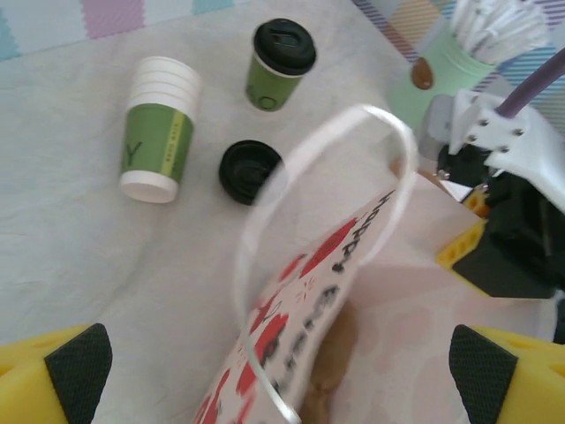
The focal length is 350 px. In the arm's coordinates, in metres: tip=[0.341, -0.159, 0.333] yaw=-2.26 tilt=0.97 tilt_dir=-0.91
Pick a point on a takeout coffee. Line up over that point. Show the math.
Takeout coffee: at (282, 64)
Where the gripper would land: (185, 381)
Error right in the image ≈ 0.070 m
Error up in the image ≈ 0.357 m
Image right, in the arm's axes = (cos(yaw), sin(yaw)) = (cos(-2.26), sin(-2.26)) = (-0.636, -0.772)
Image up, in the arm's axes = (-sin(yaw), cos(yaw)) = (0.772, -0.636)
Move = error right * image right + error up * image up = 0.070 * (-0.636, -0.772) + 0.357 * (0.772, -0.636) = (0.231, -0.281) m
New position = tip + move = (0.341, -0.159) + (0.231, -0.281) = (0.572, -0.440) m
Distance to move = sqrt(0.231^2 + (-0.281)^2) = 0.364 m
Already lined up (within 0.02 m)? 0.364 >= 0.02, so no
